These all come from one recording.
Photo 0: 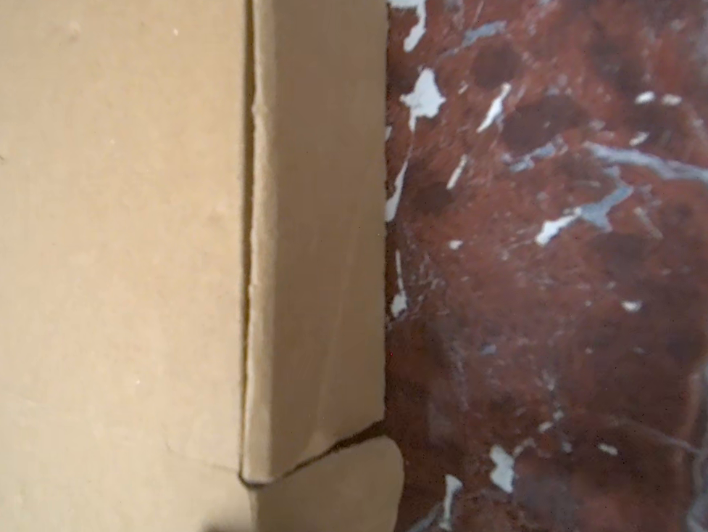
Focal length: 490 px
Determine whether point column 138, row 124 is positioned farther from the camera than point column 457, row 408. No
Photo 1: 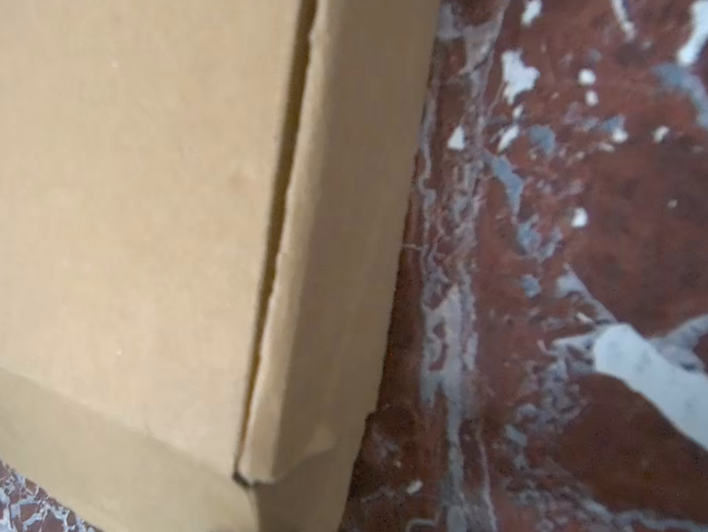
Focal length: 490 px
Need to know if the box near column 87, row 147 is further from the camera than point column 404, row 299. No
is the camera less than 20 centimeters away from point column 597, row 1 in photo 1 Yes
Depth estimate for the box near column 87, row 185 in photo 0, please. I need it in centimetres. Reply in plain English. Approximately 10.3 centimeters.
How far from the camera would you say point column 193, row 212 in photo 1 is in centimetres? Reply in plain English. It's about 7.9 centimeters away.
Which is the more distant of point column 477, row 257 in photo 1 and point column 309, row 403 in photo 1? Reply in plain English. Point column 477, row 257 in photo 1, it's more distant.
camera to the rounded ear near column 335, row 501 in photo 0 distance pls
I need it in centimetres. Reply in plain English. Approximately 9.8 centimeters.
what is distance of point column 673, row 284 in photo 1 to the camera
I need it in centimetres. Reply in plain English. Approximately 10.0 centimeters.
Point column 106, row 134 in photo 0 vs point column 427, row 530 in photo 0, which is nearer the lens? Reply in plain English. That's point column 106, row 134 in photo 0.
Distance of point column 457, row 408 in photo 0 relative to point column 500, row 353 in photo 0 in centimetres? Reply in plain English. I get 1.5 centimeters.
